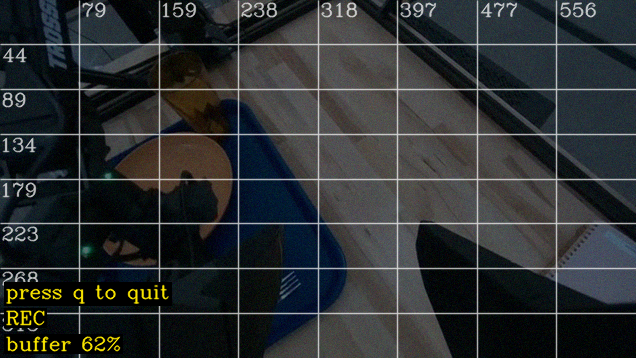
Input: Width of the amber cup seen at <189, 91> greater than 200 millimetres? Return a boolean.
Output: False
